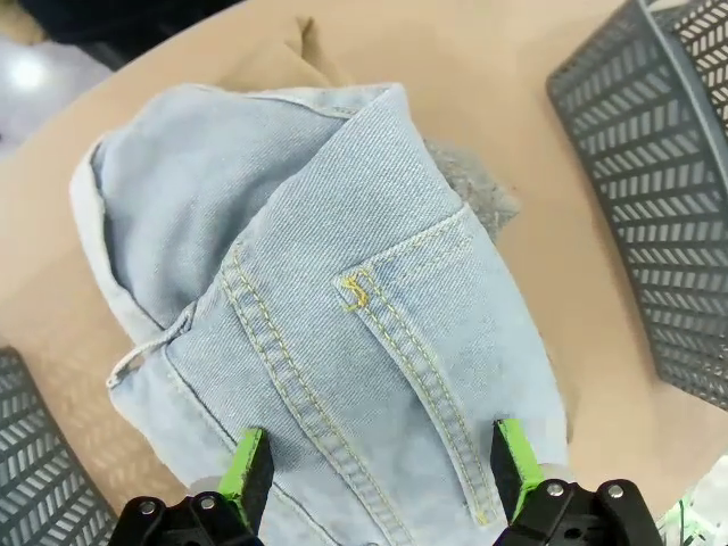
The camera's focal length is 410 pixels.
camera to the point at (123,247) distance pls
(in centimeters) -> It's 15.6 cm away.
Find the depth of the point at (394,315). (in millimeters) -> The depth is 128 mm.
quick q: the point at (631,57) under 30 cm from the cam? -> yes
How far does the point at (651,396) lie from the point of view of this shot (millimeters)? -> The point at (651,396) sits about 282 mm away.
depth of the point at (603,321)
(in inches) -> That's 10.7 in.
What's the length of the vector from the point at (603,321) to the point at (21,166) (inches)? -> Best guess: 17.8 in.
